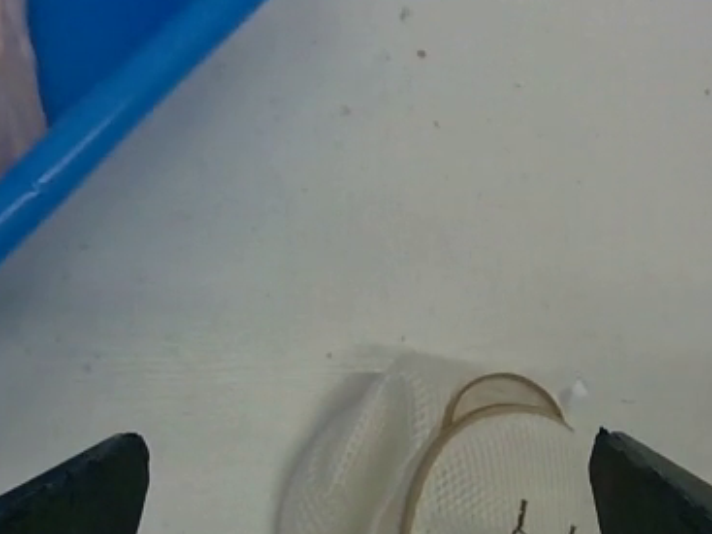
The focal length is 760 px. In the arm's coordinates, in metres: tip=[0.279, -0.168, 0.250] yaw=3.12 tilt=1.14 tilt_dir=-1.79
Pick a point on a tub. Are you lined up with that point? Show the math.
Tub: at (82, 160)
Going straight down, the gripper lands at: (198, 485)
Offset right in the image ≈ -0.063 m
Offset up in the image ≈ 0.099 m
Image right, in the arm's axes = (cos(yaw), sin(yaw)) = (cos(3.12), sin(3.12)) = (-1.000, 0.022)
Image up, in the arm's axes = (-sin(yaw), cos(yaw)) = (-0.022, -1.000)
Move = offset right × image right + offset up × image up = -0.063 × (-1.000, 0.022) + 0.099 × (-0.022, -1.000) = (0.061, -0.100) m
Goal = tip + move = (0.279, -0.168) + (0.061, -0.100) = (0.340, -0.268) m
Distance to move = √(0.061² + (-0.100)²) = 0.117 m
Lined up (within 0.02 m)? 0.117 ≥ 0.02, so no
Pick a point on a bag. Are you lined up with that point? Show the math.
Bag: at (367, 451)
Going straight down, the gripper lands at: (198, 485)
Offset right in the image ≈ 0.075 m
Offset up in the image ≈ 0.018 m
Image right, in the arm's axes = (cos(yaw), sin(yaw)) = (cos(3.12), sin(3.12)) = (-1.000, 0.022)
Image up, in the arm's axes = (-sin(yaw), cos(yaw)) = (-0.022, -1.000)
Move = offset right × image right + offset up × image up = 0.075 × (-1.000, 0.022) + 0.018 × (-0.022, -1.000) = (-0.075, -0.016) m
Goal = tip + move = (0.279, -0.168) + (-0.075, -0.016) = (0.204, -0.184) m
Distance to move = √((-0.075)² + (-0.016)²) = 0.077 m
Lined up (within 0.02 m)? 0.077 ≥ 0.02, so no
